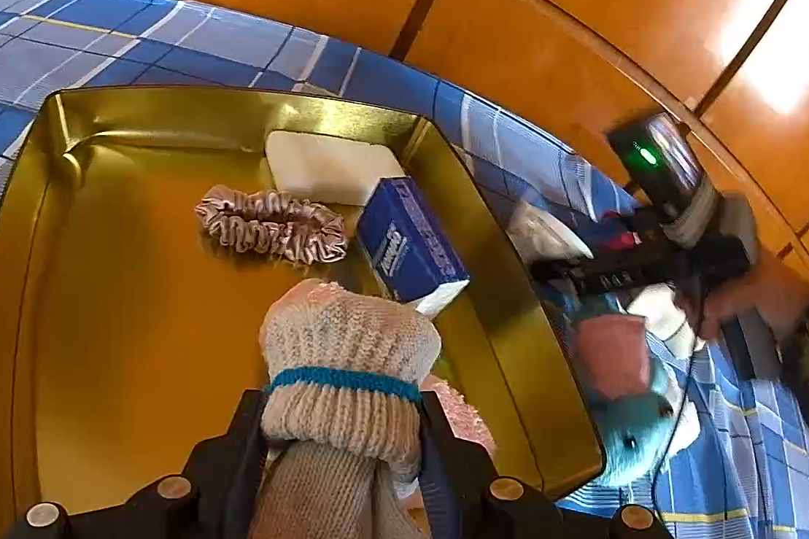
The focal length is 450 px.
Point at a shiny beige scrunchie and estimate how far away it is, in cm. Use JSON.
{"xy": [266, 224], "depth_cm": 24.8}
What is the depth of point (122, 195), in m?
0.251
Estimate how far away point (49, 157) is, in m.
0.231
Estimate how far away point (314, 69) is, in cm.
40.7
